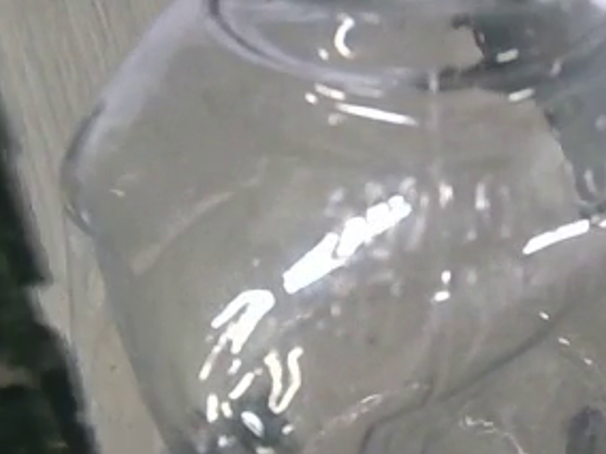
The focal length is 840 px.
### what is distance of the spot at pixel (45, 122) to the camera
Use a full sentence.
The distance from the camera to the spot at pixel (45, 122) comes out to 0.472 m.

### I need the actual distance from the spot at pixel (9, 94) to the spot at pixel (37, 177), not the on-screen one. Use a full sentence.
Taking depth into account, the spot at pixel (9, 94) and the spot at pixel (37, 177) are 0.058 m apart.

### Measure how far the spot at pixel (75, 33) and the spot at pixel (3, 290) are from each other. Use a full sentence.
The estimated distance from the spot at pixel (3, 290) to the spot at pixel (75, 33) is 0.488 m.

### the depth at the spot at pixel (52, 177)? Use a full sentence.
The distance from the camera to the spot at pixel (52, 177) comes out to 0.453 m.

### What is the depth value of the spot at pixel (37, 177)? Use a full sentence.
The z-distance from the camera to the spot at pixel (37, 177) is 0.453 m.

